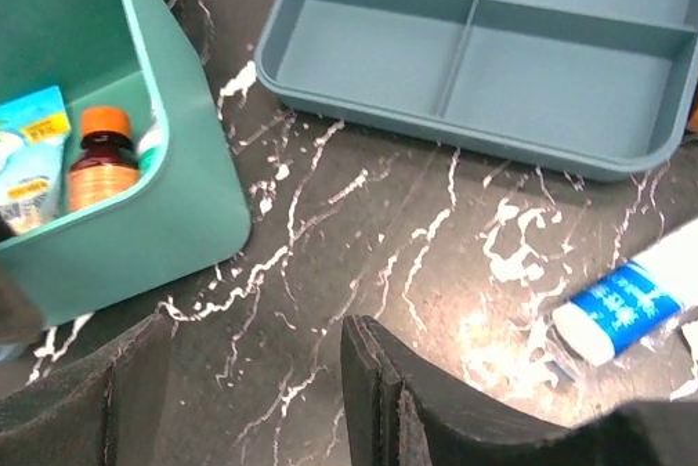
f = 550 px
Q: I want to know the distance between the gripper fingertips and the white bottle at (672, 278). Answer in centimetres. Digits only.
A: 19.4
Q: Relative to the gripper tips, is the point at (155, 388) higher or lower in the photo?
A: lower
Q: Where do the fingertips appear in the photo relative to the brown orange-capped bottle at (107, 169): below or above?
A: below
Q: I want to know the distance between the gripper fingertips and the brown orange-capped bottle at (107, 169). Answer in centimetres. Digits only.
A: 18.3
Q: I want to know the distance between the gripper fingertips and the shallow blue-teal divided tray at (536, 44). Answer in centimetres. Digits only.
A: 24.7
